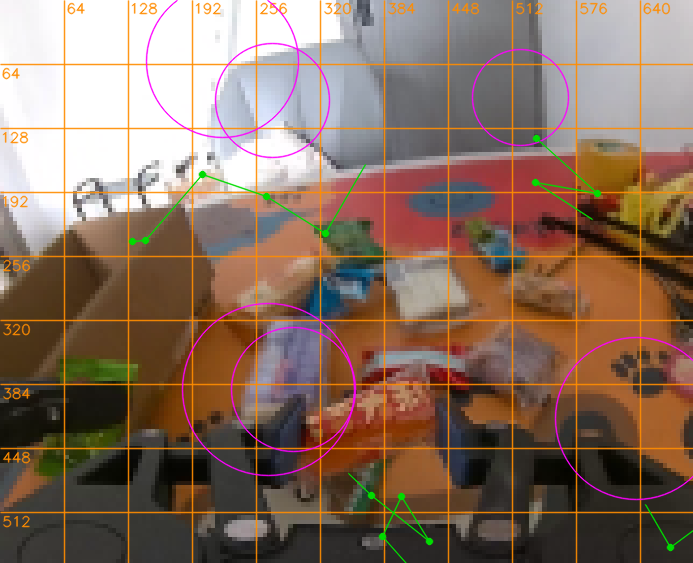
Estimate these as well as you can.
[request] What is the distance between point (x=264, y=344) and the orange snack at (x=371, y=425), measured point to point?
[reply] 149mm.
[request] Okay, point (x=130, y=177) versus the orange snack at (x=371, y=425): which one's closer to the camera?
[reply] The orange snack at (x=371, y=425).
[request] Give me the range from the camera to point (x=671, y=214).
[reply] 320mm.
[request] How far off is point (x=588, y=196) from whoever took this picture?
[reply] 410mm.
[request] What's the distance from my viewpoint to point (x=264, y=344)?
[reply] 266mm.
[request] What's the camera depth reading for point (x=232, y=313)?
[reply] 339mm.
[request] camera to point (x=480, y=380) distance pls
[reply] 253mm.
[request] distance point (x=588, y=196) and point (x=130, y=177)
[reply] 2392mm.
